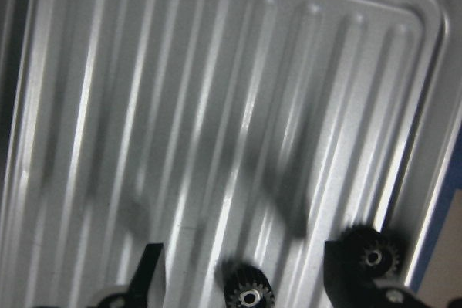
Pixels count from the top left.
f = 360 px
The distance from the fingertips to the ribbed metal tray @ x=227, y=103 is 0.07 meters.
